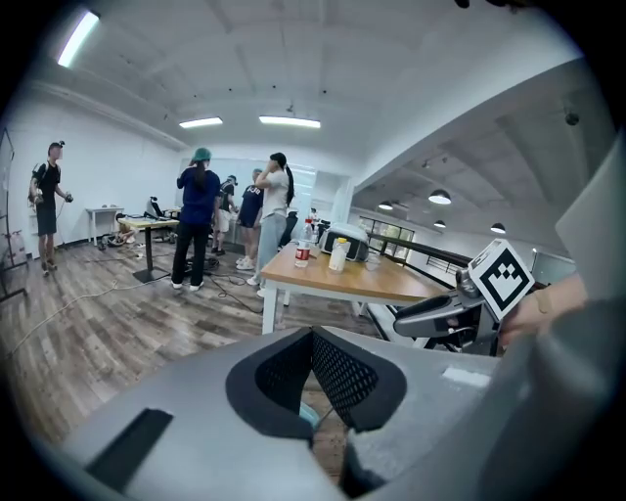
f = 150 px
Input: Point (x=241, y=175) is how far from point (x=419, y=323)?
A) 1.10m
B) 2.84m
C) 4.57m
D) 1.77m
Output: C) 4.57m
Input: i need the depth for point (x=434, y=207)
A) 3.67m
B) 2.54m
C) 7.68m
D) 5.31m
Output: D) 5.31m
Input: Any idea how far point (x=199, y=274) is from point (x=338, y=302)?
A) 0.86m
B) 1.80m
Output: B) 1.80m
